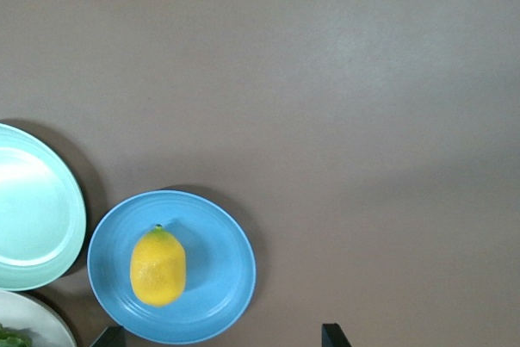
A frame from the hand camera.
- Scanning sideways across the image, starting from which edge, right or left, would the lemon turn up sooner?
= left
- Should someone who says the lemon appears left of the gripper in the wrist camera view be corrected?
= no
